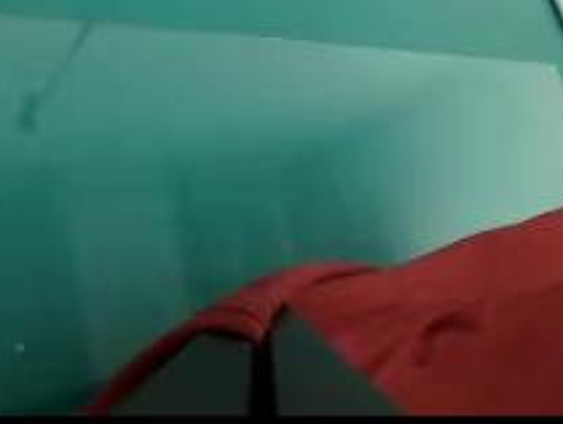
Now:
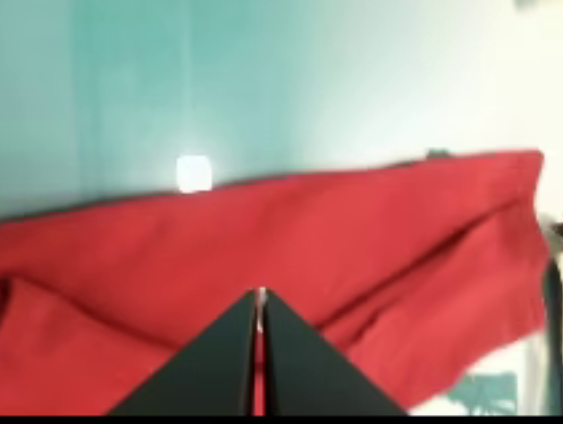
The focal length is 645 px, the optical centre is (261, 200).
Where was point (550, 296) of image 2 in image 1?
out of view
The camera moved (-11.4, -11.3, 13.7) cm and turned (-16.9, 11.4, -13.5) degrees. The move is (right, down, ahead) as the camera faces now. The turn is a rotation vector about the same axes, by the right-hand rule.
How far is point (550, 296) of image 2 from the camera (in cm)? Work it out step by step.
Match in image 1: out of view, so can't triangulate
Depth by eye ≈ 74.7 cm
